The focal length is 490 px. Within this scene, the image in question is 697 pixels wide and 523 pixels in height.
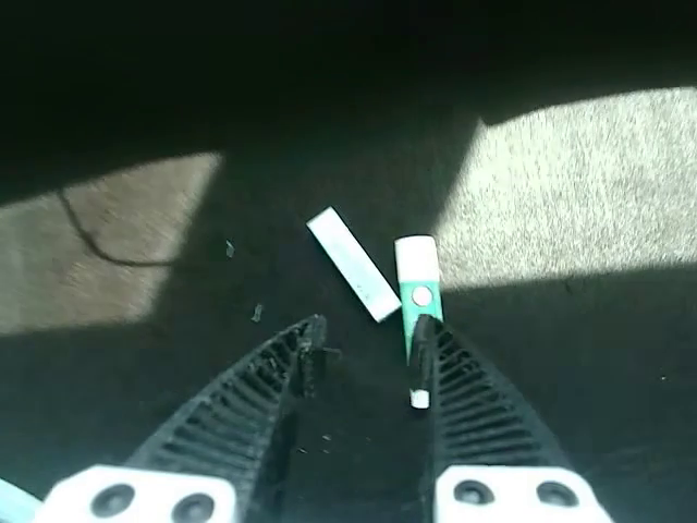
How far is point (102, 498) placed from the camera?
0.238ft

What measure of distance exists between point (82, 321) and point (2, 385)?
59 millimetres

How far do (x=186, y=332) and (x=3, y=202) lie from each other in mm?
151

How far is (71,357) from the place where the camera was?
29.1cm

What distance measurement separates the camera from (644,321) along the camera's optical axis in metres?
0.26

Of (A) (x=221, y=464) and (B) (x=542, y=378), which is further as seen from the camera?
(B) (x=542, y=378)

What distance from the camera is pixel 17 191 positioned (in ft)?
1.02

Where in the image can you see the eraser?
[351, 265]

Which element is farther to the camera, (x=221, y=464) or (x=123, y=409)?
(x=123, y=409)

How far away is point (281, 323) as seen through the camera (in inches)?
10.89

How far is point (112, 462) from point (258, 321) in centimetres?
11.0

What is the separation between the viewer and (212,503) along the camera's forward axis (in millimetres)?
72

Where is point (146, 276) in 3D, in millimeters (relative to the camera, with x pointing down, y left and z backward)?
(9, 128, -295)

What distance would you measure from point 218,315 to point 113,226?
87 mm

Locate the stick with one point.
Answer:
(416,311)

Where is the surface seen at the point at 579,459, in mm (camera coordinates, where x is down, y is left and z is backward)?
(99, -110, -247)

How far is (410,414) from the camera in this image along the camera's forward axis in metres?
0.26

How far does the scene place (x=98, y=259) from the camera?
0.30 meters
